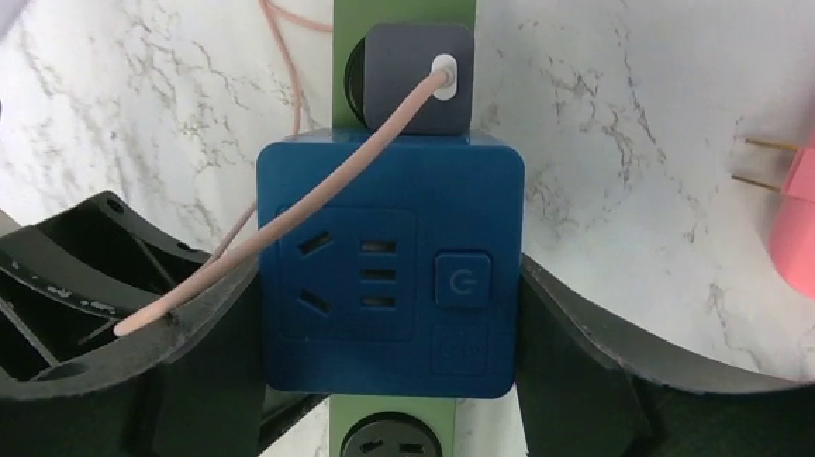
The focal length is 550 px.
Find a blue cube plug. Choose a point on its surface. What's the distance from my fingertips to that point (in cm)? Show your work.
Where the fingertips would meet: pixel (391, 265), depth ≈ 14.9 cm
Blue cube plug: pixel (390, 291), depth ≈ 12.1 cm
Forward = object depth - fingertip depth = 12.1 - 14.9 = -2.8 cm
Right of the fingertips ≈ 0.0 cm
Down from the fingertips ≈ 0.2 cm
Straight-line distance = √(forward² + right² + down²) = √((-2.8)² + 0.0² + 0.2²) = 2.8 cm
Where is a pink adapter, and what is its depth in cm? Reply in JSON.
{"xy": [812, 228], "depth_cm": 15.0}
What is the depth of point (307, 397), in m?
0.183
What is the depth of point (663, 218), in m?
0.188
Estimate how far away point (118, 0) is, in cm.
39.1
